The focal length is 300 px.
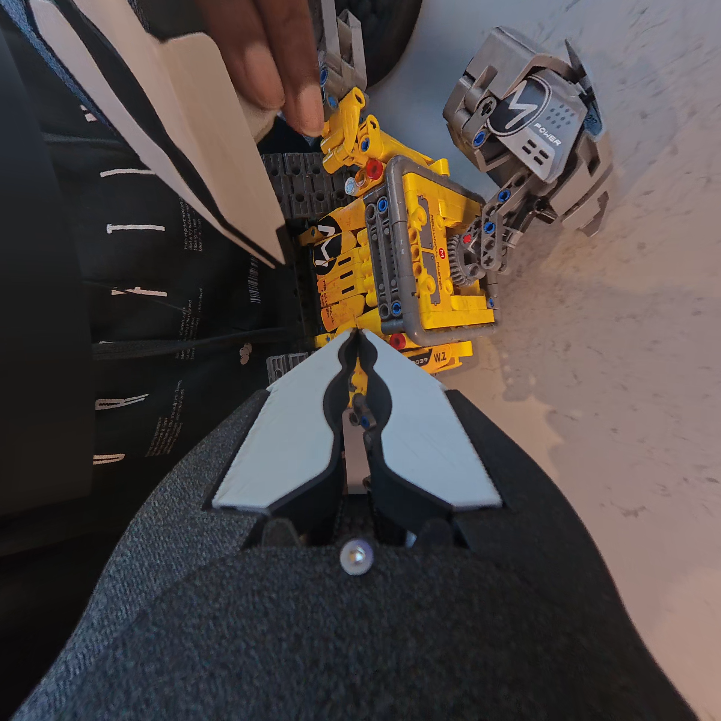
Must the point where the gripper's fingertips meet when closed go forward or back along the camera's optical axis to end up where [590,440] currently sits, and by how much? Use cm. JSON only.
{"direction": "forward", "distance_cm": 2.4}

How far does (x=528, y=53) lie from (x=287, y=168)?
0.374 ft

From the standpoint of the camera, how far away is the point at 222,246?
258 millimetres

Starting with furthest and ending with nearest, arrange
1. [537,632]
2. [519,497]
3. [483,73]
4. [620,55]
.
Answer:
[620,55]
[483,73]
[519,497]
[537,632]

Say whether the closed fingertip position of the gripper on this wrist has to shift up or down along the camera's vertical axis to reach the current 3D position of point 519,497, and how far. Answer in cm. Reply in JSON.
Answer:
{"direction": "down", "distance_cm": 4.4}

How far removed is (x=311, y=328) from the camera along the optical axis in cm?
18.6

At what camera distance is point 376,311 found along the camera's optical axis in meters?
0.15

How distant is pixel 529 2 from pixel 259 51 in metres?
0.19

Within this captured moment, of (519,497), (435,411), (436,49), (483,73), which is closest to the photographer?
(519,497)

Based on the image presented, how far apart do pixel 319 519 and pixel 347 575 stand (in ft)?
0.08

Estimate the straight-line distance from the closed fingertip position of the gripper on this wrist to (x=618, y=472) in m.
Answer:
0.17

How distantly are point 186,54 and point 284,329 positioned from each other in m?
0.20

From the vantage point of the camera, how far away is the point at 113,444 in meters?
0.23

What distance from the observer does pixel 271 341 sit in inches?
10.78

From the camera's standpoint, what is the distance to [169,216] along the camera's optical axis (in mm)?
236

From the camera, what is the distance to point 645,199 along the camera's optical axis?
14.7 cm

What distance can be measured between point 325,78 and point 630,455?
0.24 metres

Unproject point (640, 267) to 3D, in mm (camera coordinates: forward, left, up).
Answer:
(152, -141, 47)

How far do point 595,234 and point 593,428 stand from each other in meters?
0.11

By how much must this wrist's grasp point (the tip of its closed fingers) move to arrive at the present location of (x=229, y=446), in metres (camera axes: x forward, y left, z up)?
(-0.076, 0.033, -0.036)

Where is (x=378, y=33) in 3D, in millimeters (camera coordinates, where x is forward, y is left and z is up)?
(226, -14, 244)

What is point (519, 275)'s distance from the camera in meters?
0.19

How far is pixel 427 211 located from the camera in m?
0.14

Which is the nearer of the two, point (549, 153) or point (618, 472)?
point (549, 153)

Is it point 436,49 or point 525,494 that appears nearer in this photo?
point 525,494

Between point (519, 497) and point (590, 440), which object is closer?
point (519, 497)

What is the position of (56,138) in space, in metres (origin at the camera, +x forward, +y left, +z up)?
(0.208, 0.209, 0.152)
